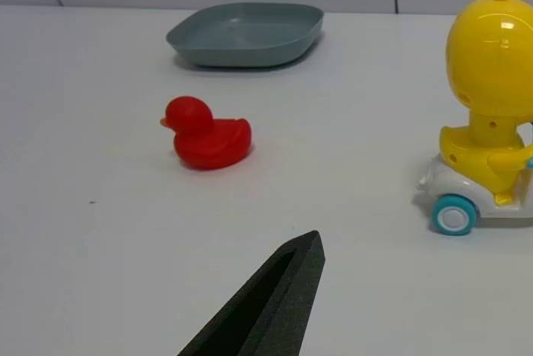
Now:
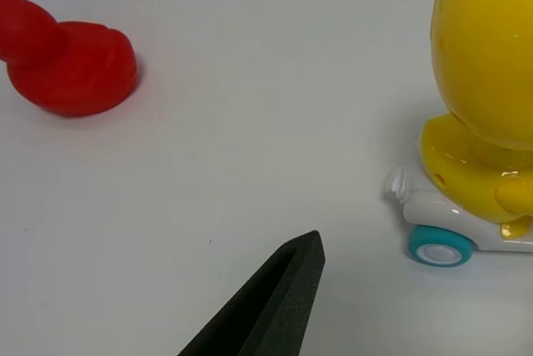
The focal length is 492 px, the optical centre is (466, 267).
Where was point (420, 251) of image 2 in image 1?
[440, 217]
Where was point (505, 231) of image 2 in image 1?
[497, 200]
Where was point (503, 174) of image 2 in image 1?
[492, 149]
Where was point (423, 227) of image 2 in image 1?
[442, 196]
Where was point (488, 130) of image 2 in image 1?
[478, 97]
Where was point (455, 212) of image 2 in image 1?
[465, 183]
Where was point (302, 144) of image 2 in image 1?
[357, 179]
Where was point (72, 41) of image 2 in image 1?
[215, 124]
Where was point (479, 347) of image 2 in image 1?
[483, 277]
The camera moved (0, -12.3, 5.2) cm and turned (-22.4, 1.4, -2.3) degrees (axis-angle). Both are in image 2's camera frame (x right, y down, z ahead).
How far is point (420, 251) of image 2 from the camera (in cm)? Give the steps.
Same point in image 1: (440, 217)
Lens distortion: small
With the camera's turn undone = (440, 217) rotated by (22.4, -1.4, 2.3) degrees = (430, 1)
Shift in y = 1 - 251 = -250 px
Pixels from centre = 1 - 267 = -266 px
Depth = (focal length * move down - pixels from centre * move ahead) / shift = (492 * (-12.3) - (-266) * 5.2) / (-250) = (-6051.6 - (-1383.2)) / (-250) = -4668.4 / (-250) = 18.7 cm
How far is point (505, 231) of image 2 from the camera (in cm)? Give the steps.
Same point in image 1: (497, 200)
Lens distortion: small
With the camera's turn undone = (497, 200) rotated by (22.4, -1.4, 2.3) degrees = (496, -17)
Shift in y = -17 - 231 = -248 px
Pixels from centre = -17 - 267 = -284 px
Depth = (focal length * move down - pixels from centre * move ahead) / shift = (492 * (-12.3) - (-284) * 5.2) / (-248) = (-6051.6 - (-1476.8)) / (-248) = -4574.8 / (-248) = 18.4 cm
